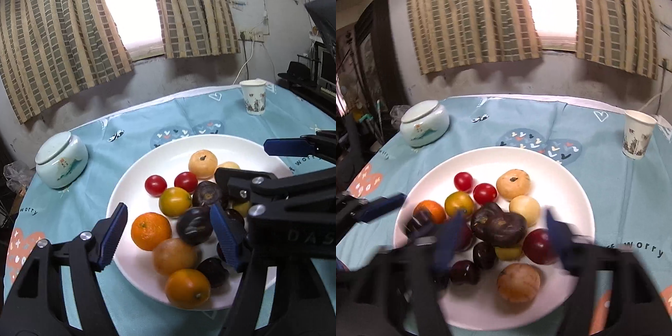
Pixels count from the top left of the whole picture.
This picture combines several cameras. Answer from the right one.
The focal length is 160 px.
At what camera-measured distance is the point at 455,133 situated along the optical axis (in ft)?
1.210

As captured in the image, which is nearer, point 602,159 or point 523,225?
point 523,225

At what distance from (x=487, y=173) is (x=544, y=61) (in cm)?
81.4

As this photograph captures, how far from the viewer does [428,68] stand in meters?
0.912

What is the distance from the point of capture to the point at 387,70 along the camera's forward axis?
91.7cm

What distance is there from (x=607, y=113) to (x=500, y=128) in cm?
29.2

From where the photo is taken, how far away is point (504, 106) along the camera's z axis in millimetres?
437

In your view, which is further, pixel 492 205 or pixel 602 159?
pixel 602 159

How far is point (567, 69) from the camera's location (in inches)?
28.04

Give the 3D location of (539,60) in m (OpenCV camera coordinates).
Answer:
(0.197, -0.608, 0.736)

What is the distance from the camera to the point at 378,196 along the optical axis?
0.833 ft

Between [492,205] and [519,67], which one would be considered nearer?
[492,205]

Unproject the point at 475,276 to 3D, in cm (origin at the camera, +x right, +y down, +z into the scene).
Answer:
(-2.9, 11.1, 13.3)

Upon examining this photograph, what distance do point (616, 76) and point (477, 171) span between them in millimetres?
908

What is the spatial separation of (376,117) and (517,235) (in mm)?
1873

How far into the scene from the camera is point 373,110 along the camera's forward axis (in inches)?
47.63

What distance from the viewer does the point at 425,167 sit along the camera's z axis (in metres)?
0.294
